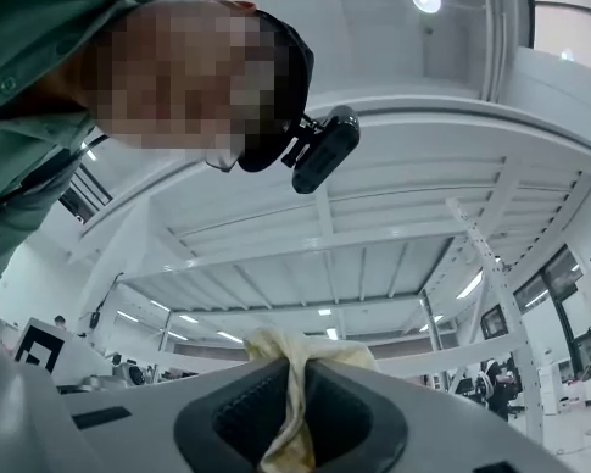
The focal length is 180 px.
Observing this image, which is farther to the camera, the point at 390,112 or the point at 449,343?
the point at 449,343

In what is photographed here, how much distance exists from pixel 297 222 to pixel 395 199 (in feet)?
3.377

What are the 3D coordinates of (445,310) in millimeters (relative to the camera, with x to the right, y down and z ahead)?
(3323, 1492, 3139)

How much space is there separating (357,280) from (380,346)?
5.144 meters

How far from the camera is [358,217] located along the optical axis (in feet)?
6.260

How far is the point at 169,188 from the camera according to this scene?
54.67 inches

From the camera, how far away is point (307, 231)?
6.839 feet

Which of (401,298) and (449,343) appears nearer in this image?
(401,298)

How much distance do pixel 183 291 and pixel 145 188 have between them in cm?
142.4

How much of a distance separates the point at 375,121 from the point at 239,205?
4.631 feet

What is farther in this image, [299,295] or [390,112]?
[390,112]

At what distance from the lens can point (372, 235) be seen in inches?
24.00

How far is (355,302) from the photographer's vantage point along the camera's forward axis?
1023mm

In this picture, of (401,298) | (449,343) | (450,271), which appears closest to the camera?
(401,298)

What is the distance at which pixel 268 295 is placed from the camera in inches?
40.74

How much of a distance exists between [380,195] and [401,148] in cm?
59.7

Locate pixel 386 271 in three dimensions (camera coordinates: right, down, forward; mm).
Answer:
(431, 153, 797)

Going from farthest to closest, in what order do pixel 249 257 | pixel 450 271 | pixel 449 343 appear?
1. pixel 449 343
2. pixel 450 271
3. pixel 249 257

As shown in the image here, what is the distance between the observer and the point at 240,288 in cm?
96.8

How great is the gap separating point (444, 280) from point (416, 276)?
7.812 feet

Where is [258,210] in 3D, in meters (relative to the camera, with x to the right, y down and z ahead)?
(-0.378, -0.276, 1.907)

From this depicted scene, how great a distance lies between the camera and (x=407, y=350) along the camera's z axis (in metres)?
4.163

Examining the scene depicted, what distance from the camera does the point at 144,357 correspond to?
496 mm
